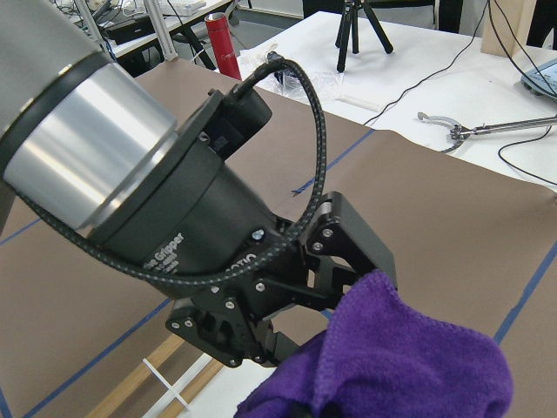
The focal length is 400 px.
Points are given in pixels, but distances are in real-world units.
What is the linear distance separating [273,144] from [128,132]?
0.721 m

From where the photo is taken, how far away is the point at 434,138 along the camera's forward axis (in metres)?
0.968

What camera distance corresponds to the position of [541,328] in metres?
0.507

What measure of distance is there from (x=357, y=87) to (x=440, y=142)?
351 mm

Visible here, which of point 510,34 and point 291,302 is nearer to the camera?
point 291,302

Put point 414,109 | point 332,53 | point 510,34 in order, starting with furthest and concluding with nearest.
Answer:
point 332,53 > point 510,34 > point 414,109

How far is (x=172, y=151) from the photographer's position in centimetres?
18.8

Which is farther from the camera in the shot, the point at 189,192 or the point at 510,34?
the point at 510,34

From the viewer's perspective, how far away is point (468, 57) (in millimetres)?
1204

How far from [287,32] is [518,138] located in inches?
38.89

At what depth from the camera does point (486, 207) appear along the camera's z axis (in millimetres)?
662

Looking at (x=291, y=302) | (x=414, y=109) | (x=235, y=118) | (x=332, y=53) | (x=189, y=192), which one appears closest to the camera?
(x=189, y=192)

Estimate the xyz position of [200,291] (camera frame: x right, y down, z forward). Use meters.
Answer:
(-0.043, 0.046, 0.221)

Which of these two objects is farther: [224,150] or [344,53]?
[344,53]

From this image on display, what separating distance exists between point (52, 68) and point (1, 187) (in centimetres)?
7.6

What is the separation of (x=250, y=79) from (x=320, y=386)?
0.177 meters

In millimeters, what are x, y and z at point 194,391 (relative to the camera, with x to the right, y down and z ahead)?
(-90, 195, 427)

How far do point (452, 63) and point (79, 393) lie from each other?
1229 millimetres

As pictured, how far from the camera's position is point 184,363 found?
1.849ft

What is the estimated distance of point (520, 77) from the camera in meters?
1.084

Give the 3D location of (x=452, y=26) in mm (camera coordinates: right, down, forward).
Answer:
(692, -727, 1611)

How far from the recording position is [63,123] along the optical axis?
0.170 meters

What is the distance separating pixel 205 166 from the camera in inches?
7.81
